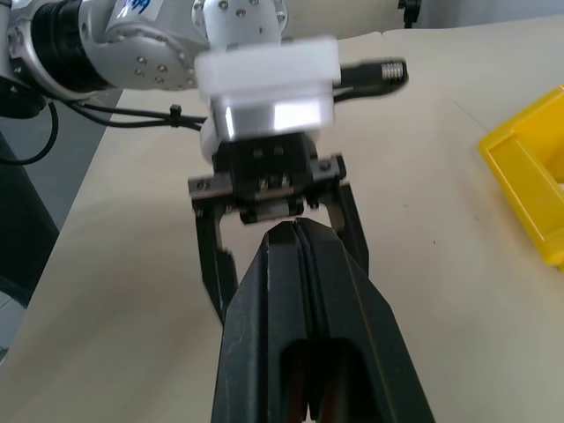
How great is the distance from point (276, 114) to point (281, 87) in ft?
0.04

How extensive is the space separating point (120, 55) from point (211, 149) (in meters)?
0.09

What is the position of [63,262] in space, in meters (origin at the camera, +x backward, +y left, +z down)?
(-0.272, 0.169, 0.040)

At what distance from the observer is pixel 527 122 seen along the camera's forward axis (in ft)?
0.83

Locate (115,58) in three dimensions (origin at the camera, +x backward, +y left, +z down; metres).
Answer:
(-0.208, 0.097, -0.092)

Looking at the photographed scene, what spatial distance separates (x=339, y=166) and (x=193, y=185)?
0.07m

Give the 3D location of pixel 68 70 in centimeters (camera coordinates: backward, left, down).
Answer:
(-21.8, 13.2, -8.9)

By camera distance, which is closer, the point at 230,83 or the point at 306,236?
the point at 306,236

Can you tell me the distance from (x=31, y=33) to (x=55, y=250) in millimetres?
163

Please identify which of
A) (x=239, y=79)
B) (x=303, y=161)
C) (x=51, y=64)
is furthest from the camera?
(x=51, y=64)

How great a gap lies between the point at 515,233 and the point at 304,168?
0.19 m

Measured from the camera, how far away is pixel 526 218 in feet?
0.75

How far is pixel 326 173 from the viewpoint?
0.523ft

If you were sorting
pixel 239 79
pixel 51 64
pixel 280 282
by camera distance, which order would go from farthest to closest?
pixel 51 64 → pixel 239 79 → pixel 280 282

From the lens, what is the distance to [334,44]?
0.407ft

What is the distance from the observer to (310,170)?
158 mm

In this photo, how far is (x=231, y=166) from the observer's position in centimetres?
15.7

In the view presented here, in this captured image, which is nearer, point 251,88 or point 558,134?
point 251,88

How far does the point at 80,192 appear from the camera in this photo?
1.089ft

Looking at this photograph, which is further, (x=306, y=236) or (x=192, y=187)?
(x=192, y=187)

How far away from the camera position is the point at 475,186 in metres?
0.29

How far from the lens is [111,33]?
0.20m

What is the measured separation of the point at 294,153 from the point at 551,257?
0.575ft
